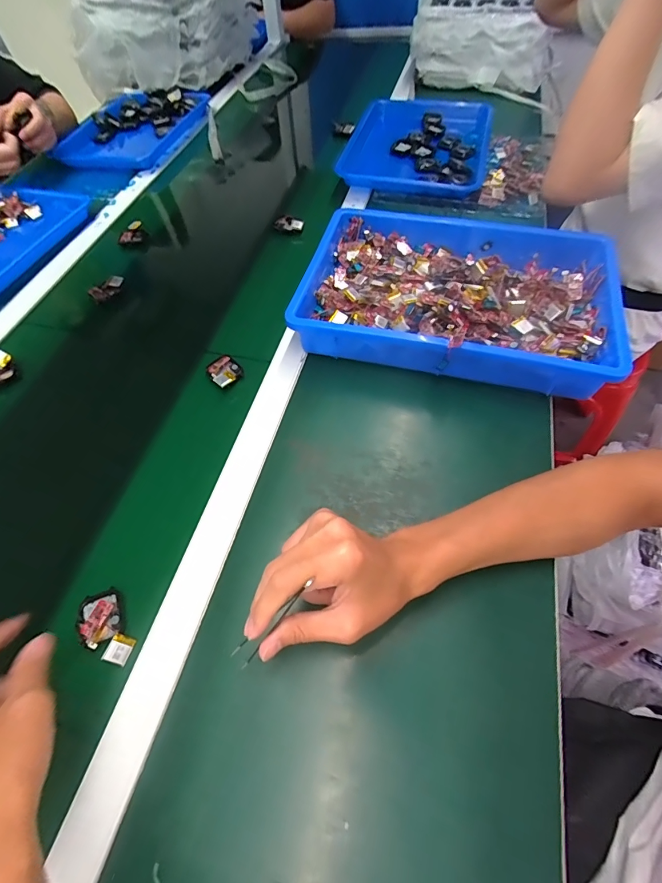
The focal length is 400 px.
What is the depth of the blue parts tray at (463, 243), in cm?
52.5
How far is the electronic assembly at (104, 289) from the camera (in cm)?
61.0
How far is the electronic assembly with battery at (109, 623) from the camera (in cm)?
35.6
